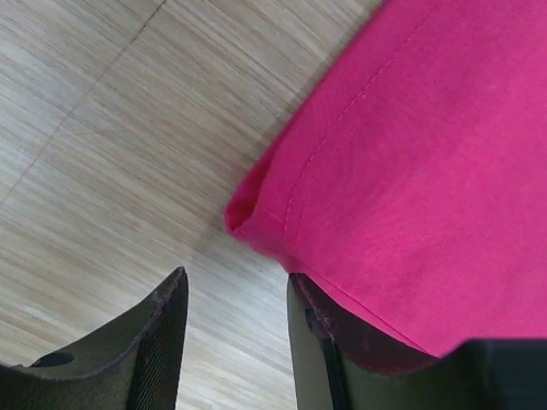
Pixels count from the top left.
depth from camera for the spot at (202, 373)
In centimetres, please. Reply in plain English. Estimated at 17 cm.
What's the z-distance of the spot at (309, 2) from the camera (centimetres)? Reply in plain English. Approximately 13 cm.
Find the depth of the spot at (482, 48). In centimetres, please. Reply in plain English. About 15 cm from the camera.
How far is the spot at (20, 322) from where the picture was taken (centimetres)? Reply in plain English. Roughly 15 cm.
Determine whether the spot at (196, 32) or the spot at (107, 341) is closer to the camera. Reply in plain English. It's the spot at (107, 341).
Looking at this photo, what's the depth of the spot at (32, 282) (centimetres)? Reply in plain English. Roughly 15 cm from the viewpoint.
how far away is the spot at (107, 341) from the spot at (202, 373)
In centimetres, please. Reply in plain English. approx 10 cm
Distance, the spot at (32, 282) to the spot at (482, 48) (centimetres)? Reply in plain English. Best guess: 17 cm.
